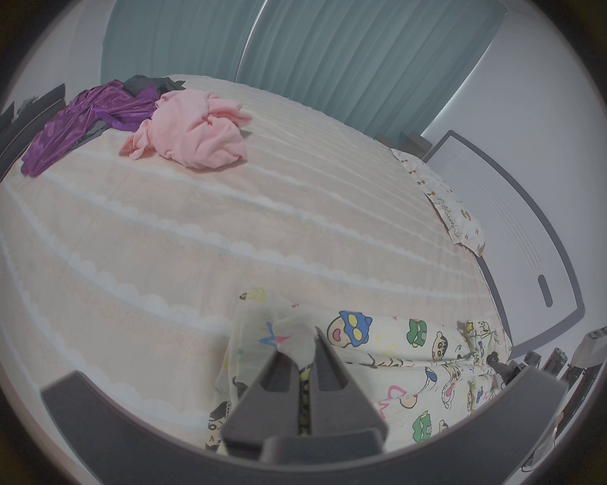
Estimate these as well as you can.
[request] From the camera, how far is point (x=386, y=153)?
[a] 1.489 metres
[b] 0.830 metres
[reply] [b]
[request] Looking at this photo, would you say point (x=428, y=125) is nearer to the camera than point (x=160, y=230)?
[a] No
[b] Yes
[reply] [a]
[request] From this vantage point, how far off is point (x=272, y=120)?
[a] 0.851 metres
[b] 0.431 metres
[c] 0.219 metres
[reply] [b]
[request] How far away does point (x=254, y=312) sit from the point where this was shot?
[a] 0.111 metres
[b] 0.029 metres
[c] 0.046 metres
[d] 0.071 metres
[reply] [a]
[request] Which is the closer of the two, point (x=342, y=112) or point (x=319, y=248)?
[a] point (x=319, y=248)
[b] point (x=342, y=112)
[reply] [a]
